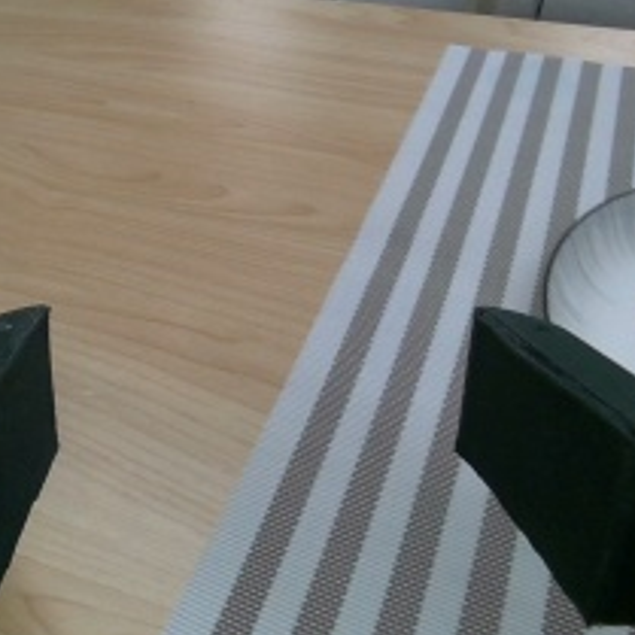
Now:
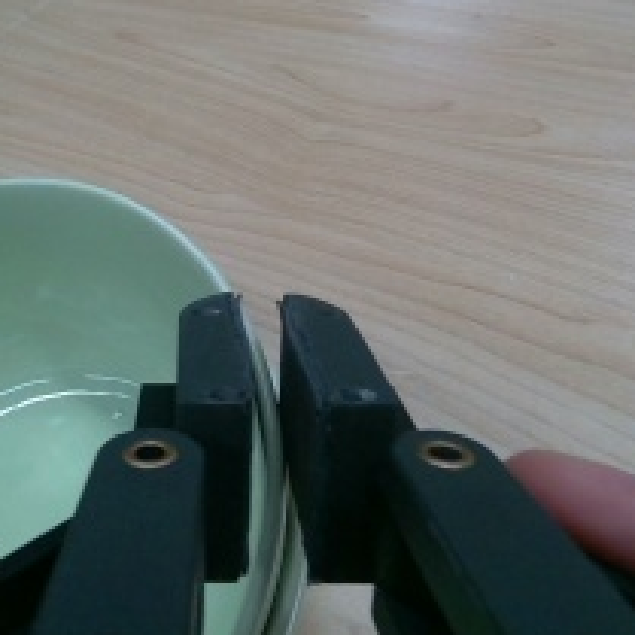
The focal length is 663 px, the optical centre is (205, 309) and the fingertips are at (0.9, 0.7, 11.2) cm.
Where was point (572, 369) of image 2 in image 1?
[219, 377]
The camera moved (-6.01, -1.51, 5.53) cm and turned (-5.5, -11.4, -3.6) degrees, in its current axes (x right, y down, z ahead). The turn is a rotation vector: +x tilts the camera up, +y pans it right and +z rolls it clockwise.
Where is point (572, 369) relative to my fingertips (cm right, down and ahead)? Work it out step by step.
Match in image 1: (219, 377)
Lens distortion: small
Corrected for the turn = (219, 377) rotated by (5.5, 11.4, 3.6) degrees = (350, 319)
Parallax in x = 350 − 572 = -222 px
Pixels from centre = 350 − 205 = 145 px
Depth = (focal length × move right − pixels from centre × move ahead) / parallax = (663 × (-6.01) − 145 × 5.53) / (-222) = (-3984.63 − 801.85) / (-222) = -4786.48 / (-222) = 21.6 cm
Right of the camera = (x − centre x) × depth / focal length = (572 − 205) × 21.6 / 663 = 12.0 cm
Down from the camera = (y − centre y) × depth / focal length = (369 − 309) × 21.6 / 663 = 2.0 cm
From the fingertips = (right, down, depth) − fingertips = (12.0, 2.0, 21.6) − (0.9, 0.7, 11.2) = (11.1, 1.3, 10.4) cm
Would the fingertips close on that exact spot? no
